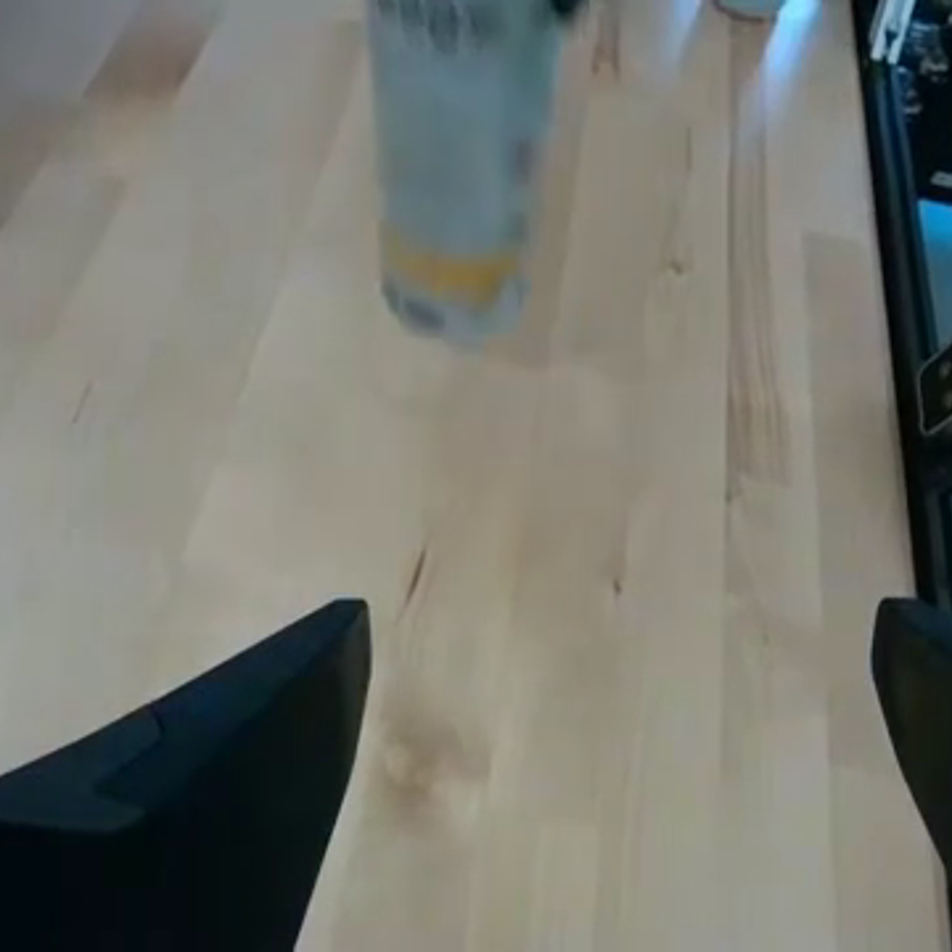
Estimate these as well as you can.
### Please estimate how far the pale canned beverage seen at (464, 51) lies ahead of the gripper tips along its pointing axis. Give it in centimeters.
Around 15.2 cm.

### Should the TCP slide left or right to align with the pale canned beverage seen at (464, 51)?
Left.

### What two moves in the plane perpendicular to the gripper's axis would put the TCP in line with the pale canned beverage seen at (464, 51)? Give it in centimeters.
Left 2.9 cm; up 8.6 cm.

